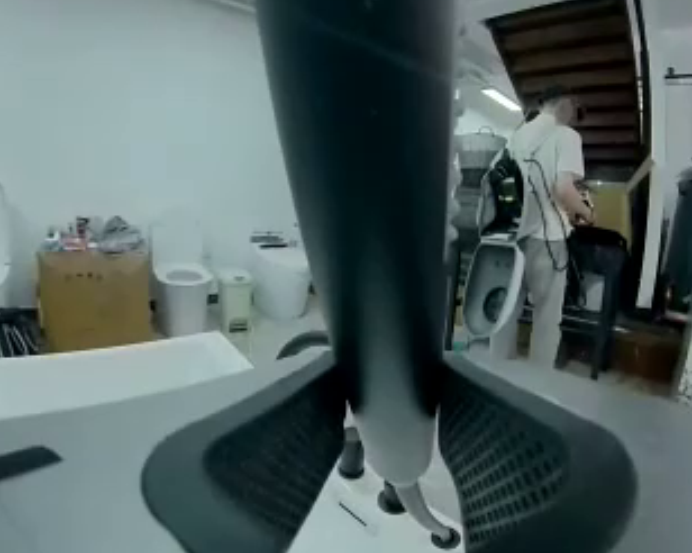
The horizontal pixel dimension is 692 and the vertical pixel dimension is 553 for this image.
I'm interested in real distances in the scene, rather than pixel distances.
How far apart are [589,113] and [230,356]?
4.42 m

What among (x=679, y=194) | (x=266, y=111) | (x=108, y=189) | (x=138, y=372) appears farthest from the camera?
(x=266, y=111)

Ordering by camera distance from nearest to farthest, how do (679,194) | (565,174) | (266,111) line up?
(565,174)
(679,194)
(266,111)

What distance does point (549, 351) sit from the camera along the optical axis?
1769 millimetres

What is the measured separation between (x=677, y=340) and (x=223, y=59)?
4481 mm

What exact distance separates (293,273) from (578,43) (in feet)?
12.32

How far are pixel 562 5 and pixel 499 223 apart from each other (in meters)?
2.65

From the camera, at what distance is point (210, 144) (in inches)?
115.72

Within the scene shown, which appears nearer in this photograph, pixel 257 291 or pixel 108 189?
pixel 108 189

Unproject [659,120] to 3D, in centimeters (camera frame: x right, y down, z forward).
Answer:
(251.3, -108.3, 185.2)

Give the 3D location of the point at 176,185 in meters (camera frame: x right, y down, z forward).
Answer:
(-1.543, -0.748, 2.859)

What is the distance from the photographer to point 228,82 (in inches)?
112.04

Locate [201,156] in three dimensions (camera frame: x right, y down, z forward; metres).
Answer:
(-1.372, -1.051, 2.923)

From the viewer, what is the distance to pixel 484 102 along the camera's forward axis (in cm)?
496.1

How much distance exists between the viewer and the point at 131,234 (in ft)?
7.12

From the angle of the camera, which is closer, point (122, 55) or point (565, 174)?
point (565, 174)

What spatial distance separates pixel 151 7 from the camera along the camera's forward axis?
2.19 meters

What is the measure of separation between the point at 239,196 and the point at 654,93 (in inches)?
154.10

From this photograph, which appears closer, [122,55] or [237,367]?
[237,367]

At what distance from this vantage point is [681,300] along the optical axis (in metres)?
1.92

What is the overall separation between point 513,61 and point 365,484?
13.767ft

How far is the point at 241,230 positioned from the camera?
3.38 m

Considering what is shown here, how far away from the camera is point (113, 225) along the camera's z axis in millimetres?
2166
